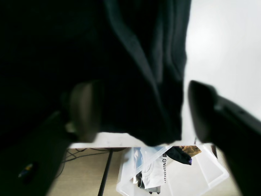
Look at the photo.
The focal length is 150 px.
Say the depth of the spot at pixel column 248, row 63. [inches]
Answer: 5.3 in.
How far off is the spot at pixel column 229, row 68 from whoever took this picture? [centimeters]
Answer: 13.6 cm.
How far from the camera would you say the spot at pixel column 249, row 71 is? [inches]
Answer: 5.4 in.
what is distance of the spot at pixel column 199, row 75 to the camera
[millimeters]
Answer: 140 mm.
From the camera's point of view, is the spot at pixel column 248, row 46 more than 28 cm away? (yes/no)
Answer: No.
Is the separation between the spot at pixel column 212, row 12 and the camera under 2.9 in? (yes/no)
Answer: No.
